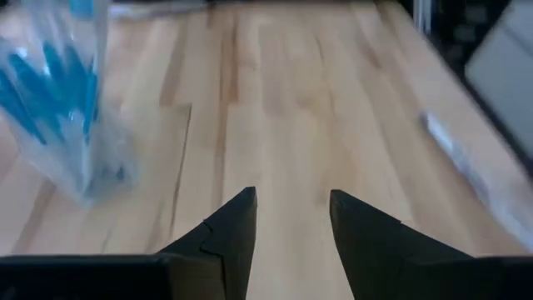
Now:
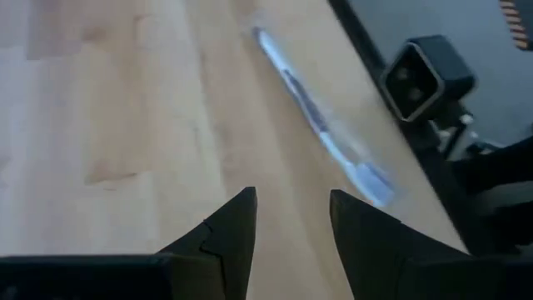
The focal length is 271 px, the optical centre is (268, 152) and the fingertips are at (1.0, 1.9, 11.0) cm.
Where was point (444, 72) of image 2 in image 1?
out of view
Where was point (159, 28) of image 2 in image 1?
[348, 105]
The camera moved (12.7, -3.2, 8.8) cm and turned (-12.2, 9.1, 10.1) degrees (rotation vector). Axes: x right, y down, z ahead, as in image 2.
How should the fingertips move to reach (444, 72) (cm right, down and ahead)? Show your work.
Same point in image 1: out of view, so can't triangulate
Depth: about 16.7 cm
Right of the camera: about 11.0 cm
Down from the camera: about -5.0 cm
Offset = (right, down, depth) - fingertips = (11.0, -5.0, 16.7) - (1.0, 1.9, 11.0) = (10.0, -6.9, 5.7) cm
Between the fingers? no
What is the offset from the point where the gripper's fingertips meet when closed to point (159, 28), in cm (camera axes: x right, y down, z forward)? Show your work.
Same point in image 1: (348, 105)
Lens distortion: small
With the camera's turn undone = (348, 105) rotated by (12.2, -9.1, -10.1) degrees = (292, 35)
Parallax in x = 292 - 159 = 133 px
Pixels from centre = 292 - 268 = 24 px
Depth = (focal length * move right - pixels from centre * move ahead) / parallax = (271 * 12.7 - 24 * 8.8) / 133 = (3441.7 - 211.2) / 133 = 3230.5 / 133 = 24.3 cm
Right of the camera: about -9.9 cm
Down from the camera: about -11.2 cm
Offset = (right, down, depth) - fingertips = (-9.9, -11.2, 24.3) - (1.0, 1.9, 11.0) = (-10.9, -13.1, 13.3) cm
Between the fingers? no
